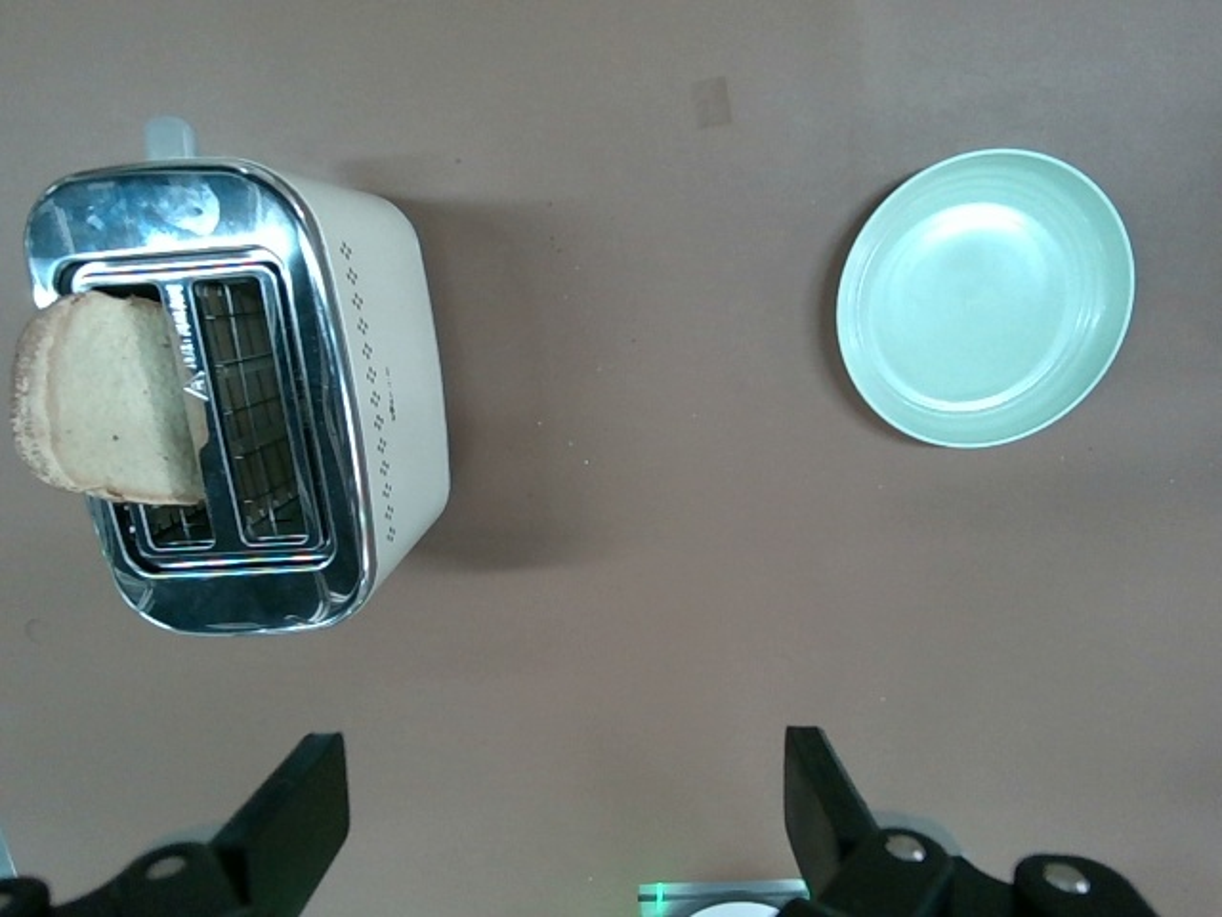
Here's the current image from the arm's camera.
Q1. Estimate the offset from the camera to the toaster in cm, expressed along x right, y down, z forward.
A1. (-16.0, -9.2, 35.8)

